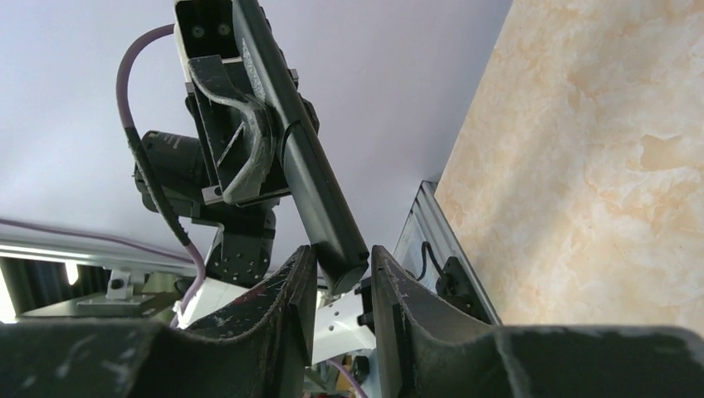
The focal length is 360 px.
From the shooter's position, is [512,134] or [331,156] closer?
[512,134]

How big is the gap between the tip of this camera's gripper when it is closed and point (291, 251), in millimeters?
653

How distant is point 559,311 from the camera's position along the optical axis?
1.135 ft

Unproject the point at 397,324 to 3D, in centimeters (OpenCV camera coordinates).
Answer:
(0.9, 2.5, 7.4)

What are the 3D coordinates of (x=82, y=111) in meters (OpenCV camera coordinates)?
(-0.445, -0.148, 0.585)

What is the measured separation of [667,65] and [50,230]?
961 mm

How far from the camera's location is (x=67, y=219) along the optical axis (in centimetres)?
69.3

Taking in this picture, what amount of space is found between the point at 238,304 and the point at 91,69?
644mm

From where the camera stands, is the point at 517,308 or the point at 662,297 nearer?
the point at 662,297

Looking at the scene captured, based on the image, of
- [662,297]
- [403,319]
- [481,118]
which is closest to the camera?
[403,319]

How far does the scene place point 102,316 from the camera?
25.63 inches

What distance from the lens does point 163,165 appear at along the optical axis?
0.948 feet

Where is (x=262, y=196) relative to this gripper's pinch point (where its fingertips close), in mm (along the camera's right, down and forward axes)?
(-52, -24, 78)

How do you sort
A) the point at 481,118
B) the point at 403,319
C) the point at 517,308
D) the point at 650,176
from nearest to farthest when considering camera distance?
the point at 403,319, the point at 650,176, the point at 517,308, the point at 481,118

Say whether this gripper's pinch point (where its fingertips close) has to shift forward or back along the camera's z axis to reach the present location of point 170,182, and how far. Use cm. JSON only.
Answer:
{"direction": "forward", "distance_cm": 14.3}

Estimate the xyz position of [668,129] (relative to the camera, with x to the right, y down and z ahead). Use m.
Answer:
(0.242, -0.055, 0.271)

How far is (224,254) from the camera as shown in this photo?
334mm

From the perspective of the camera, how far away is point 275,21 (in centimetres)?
54.5

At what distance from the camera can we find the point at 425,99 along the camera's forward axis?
63.5 centimetres

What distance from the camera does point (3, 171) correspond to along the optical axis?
2.054ft

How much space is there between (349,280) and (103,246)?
0.79 metres

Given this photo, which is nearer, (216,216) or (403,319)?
(403,319)

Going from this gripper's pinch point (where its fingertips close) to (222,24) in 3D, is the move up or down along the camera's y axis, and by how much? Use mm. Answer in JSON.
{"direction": "up", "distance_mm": 149}

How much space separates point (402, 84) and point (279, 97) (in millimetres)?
502

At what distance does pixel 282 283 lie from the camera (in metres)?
0.10

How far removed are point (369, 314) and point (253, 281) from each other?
0.490 feet

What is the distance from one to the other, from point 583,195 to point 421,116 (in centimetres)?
35.9
